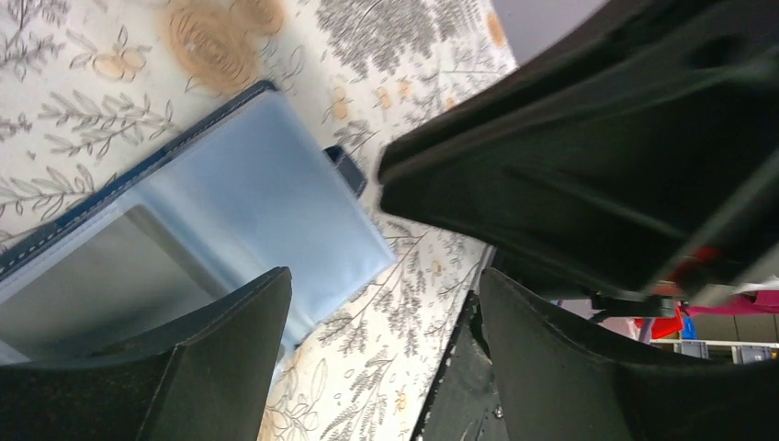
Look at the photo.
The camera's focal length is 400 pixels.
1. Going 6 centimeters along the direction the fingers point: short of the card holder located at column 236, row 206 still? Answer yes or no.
No
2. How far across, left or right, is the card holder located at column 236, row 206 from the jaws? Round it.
Left: 6 centimeters
